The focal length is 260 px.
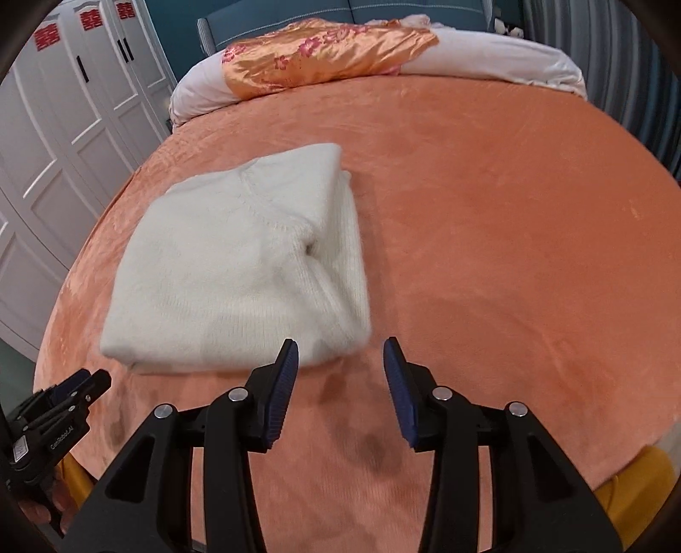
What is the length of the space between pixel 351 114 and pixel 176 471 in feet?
1.80

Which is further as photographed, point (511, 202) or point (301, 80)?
point (301, 80)

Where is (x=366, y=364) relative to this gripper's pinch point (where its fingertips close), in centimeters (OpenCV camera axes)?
(1.7, 2.4, 4.4)

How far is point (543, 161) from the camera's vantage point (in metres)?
0.28

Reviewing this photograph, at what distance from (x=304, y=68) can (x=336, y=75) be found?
0.358ft

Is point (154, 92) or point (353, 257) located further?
point (154, 92)

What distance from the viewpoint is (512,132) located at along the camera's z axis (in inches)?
13.18

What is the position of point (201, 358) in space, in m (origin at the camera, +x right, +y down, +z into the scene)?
(-0.094, 0.055, 0.153)

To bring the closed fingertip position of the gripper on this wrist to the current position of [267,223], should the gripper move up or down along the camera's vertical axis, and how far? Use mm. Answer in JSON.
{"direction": "up", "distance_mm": 74}

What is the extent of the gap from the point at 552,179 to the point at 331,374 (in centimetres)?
36.4

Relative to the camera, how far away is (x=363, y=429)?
14.7 centimetres

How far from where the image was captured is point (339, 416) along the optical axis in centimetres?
15.5

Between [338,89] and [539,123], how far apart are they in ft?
1.70

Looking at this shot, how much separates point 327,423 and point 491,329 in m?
0.13

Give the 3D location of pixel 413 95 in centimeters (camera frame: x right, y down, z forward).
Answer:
(16.6, -41.5, 47.8)

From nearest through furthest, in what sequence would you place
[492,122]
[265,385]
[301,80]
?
[265,385] < [492,122] < [301,80]

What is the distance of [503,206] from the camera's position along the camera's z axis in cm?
23.4

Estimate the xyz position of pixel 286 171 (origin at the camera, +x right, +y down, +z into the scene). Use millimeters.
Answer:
(-52, -100, 231)

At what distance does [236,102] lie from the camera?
77.4 centimetres

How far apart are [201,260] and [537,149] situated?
48.3 cm

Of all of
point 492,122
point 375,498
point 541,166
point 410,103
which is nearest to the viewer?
point 375,498

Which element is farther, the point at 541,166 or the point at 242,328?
the point at 541,166

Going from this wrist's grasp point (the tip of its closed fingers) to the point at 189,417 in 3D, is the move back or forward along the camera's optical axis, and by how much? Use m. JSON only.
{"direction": "back", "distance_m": 0.061}

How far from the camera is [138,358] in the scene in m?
0.15

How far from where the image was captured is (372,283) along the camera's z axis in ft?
0.69

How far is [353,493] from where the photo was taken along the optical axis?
0.402ft

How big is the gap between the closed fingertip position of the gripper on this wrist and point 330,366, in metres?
0.06
